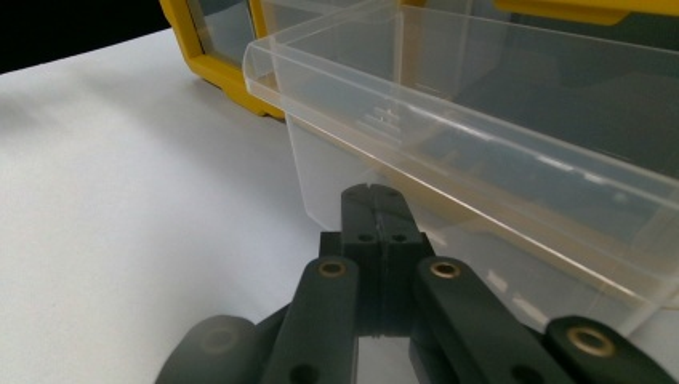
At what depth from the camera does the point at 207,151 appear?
25.6 cm

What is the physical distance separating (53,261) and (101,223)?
0.030 metres

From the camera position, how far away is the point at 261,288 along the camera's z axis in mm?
165

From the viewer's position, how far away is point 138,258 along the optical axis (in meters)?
0.184

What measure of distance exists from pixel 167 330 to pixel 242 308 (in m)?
0.033

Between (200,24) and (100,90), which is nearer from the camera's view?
(200,24)

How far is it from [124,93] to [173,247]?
0.236 metres

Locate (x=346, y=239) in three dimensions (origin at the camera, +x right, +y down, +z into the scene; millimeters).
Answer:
(2, 11, 82)

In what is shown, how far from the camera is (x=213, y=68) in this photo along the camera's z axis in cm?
31.2

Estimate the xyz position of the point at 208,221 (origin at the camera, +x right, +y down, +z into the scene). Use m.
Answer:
(-0.075, 0.017, 0.201)

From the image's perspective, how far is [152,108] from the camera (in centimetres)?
31.6

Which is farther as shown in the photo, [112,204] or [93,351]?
[112,204]

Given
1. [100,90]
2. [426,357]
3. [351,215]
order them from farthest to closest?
[100,90] > [351,215] > [426,357]

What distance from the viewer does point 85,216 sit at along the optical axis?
0.695 ft

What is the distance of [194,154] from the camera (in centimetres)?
25.4

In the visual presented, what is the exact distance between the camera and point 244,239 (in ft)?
0.619

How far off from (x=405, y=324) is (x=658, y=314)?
0.125 meters
